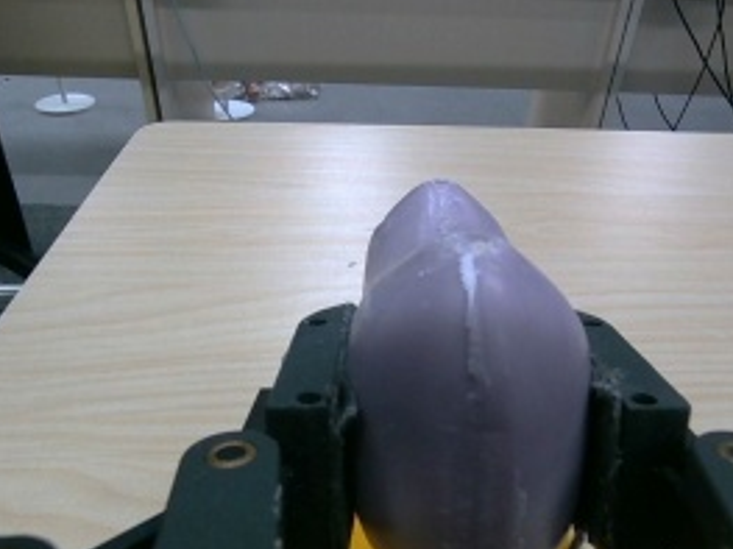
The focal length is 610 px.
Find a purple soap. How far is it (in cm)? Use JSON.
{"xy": [469, 349], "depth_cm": 7.0}
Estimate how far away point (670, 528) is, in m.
0.077
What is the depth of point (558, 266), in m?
0.325
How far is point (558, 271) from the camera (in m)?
0.320
